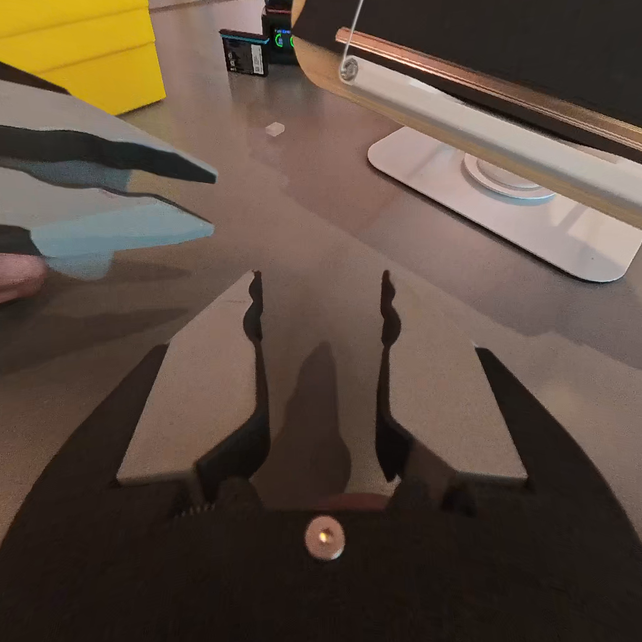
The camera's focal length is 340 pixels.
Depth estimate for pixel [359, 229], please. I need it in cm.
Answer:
I'd estimate 25.6 cm.
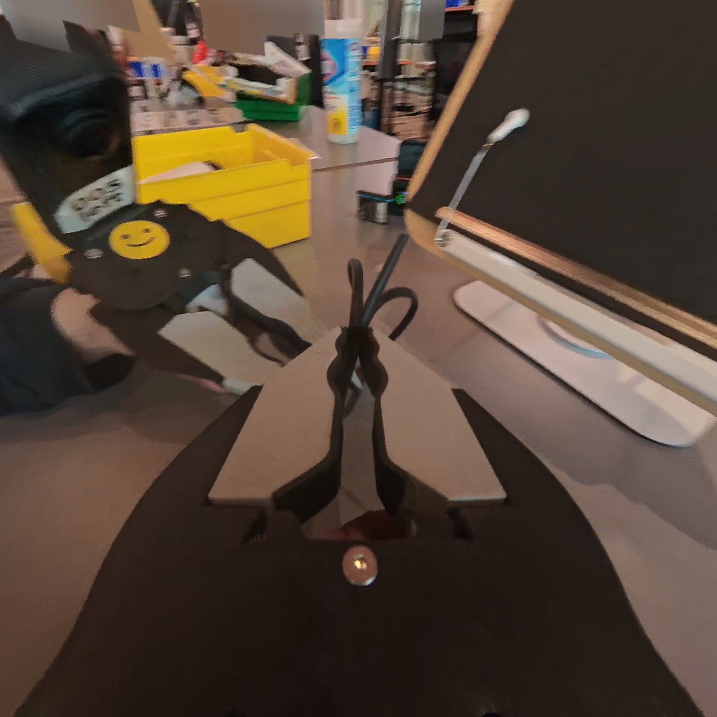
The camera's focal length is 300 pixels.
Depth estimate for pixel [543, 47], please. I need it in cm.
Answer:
I'd estimate 20.0 cm.
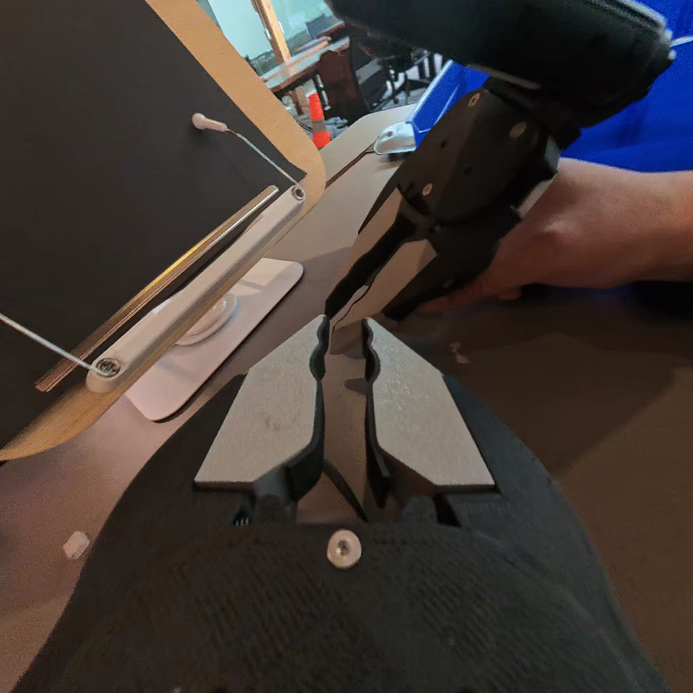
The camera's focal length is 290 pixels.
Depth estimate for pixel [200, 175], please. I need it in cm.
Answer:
I'd estimate 22.5 cm.
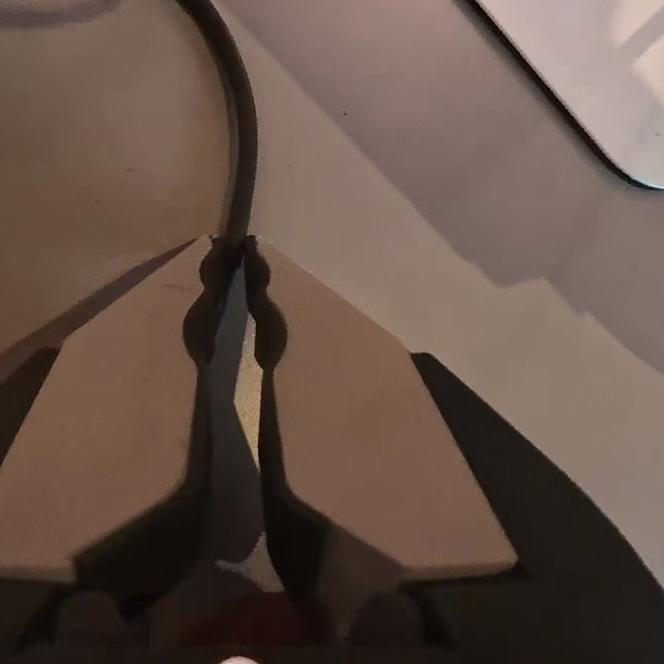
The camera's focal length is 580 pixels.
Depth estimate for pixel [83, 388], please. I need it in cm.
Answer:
I'd estimate 8.3 cm.
